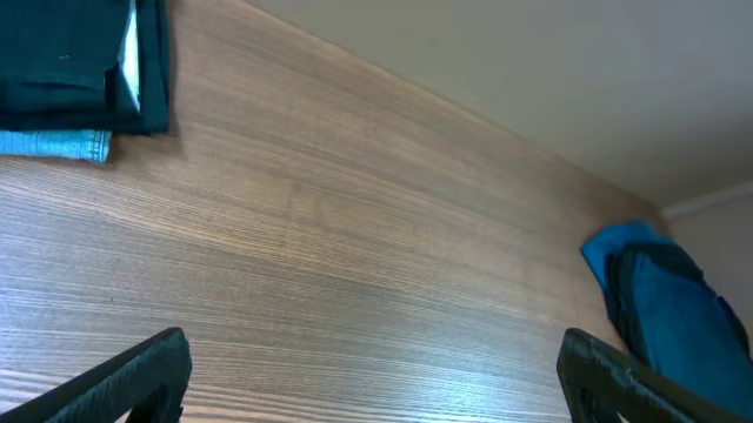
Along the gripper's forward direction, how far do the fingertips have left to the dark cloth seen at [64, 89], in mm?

approximately 223 mm

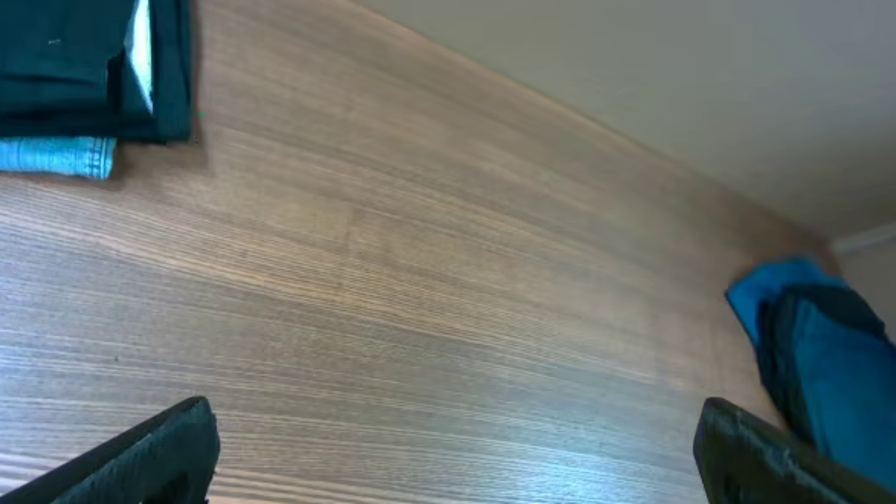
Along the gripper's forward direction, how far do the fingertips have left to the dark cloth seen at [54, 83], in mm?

approximately 222 mm

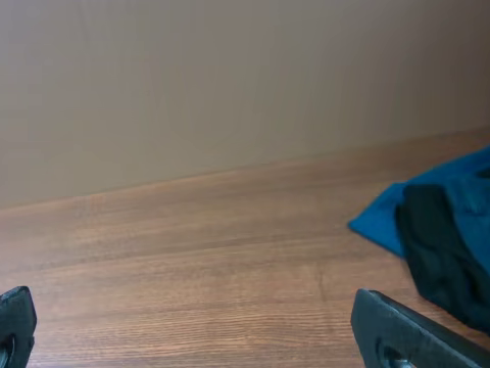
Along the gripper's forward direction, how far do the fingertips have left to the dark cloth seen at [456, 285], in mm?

approximately 149 mm

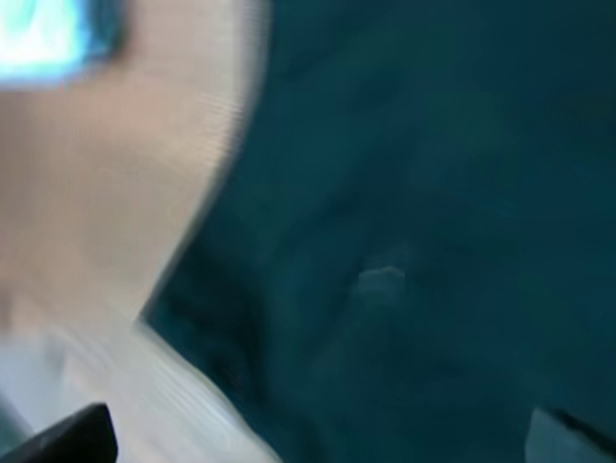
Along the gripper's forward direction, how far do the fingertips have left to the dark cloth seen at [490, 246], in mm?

approximately 95 mm

